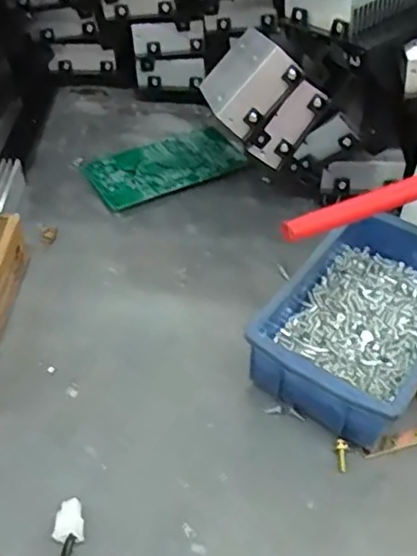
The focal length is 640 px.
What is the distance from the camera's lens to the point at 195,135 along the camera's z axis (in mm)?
555

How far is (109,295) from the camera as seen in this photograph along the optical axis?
440 millimetres

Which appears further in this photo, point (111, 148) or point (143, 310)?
point (111, 148)

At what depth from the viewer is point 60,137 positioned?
1.800 feet

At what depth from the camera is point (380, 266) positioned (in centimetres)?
43.4

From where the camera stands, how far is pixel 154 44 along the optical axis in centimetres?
55.4

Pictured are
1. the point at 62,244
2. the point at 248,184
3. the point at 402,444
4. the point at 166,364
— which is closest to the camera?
the point at 402,444

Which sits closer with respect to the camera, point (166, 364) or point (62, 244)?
point (166, 364)

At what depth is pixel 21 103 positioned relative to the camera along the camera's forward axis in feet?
1.81

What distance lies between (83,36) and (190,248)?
235 millimetres

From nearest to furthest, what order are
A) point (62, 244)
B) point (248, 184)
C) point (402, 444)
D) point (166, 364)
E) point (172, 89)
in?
point (402, 444) → point (166, 364) → point (62, 244) → point (248, 184) → point (172, 89)

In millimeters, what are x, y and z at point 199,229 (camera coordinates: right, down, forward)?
(-7, -37, 487)

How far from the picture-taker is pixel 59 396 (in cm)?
39.1

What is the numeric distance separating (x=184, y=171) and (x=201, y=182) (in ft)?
0.06

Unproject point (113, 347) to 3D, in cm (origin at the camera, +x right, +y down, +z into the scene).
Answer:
(-6.2, 4.5, 41.6)

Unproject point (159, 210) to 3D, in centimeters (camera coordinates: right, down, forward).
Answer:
(-3.8, -5.2, 49.6)

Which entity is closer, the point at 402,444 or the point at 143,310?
the point at 402,444

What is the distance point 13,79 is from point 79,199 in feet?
0.37

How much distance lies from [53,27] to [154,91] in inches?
4.02

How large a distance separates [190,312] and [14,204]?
16.1 centimetres

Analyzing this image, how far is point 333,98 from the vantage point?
44.2 centimetres

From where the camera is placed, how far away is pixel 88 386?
0.40 metres

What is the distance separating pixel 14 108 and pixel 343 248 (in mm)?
302
